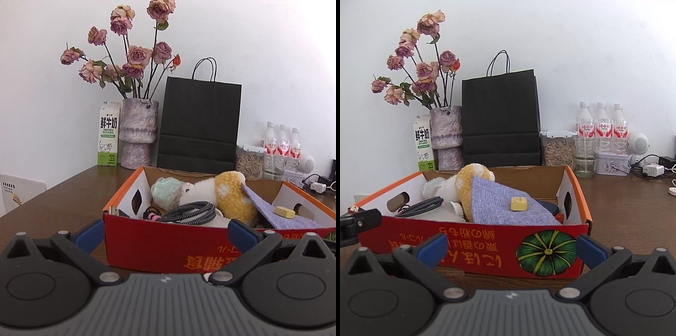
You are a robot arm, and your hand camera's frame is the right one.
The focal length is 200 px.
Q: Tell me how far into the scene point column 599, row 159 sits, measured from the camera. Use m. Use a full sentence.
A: The range from the camera to point column 599, row 159 is 0.544 m.
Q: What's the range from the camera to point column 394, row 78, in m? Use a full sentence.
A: The camera sees point column 394, row 78 at a depth of 0.780 m.
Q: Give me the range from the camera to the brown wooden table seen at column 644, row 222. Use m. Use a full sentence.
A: From where the picture was taken, the brown wooden table seen at column 644, row 222 is about 0.264 m away.
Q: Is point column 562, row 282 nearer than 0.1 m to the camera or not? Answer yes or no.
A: no
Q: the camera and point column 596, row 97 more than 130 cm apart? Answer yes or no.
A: no
